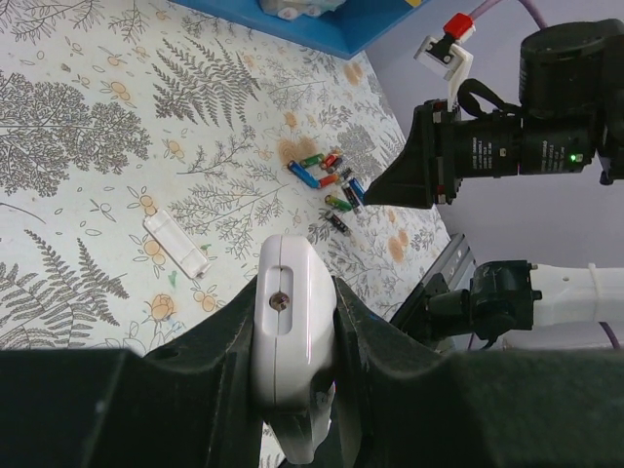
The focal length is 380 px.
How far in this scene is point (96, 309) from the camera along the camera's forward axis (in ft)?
0.78

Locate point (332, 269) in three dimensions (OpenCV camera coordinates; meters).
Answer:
(0.032, 0.036, 0.432)

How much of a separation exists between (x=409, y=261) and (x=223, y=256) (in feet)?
1.14

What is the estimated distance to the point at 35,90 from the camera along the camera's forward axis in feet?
0.82

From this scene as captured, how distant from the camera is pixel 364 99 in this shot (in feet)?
2.12

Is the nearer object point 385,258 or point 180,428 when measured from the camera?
point 180,428

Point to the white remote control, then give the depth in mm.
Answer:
(292, 361), 89 mm

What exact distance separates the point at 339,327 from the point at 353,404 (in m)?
0.03

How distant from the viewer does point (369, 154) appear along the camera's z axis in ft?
1.94

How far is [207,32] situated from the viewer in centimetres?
39.9

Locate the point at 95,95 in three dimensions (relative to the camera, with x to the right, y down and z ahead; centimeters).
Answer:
(-15.6, -10.6, 28.2)

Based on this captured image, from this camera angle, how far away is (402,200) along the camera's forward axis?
40.6cm

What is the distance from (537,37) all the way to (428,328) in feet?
1.24

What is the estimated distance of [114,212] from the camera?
266 millimetres

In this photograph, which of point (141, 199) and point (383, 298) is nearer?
point (141, 199)

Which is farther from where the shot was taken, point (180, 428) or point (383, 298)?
point (383, 298)

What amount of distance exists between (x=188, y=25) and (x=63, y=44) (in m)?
0.14

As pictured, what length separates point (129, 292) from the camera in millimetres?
256
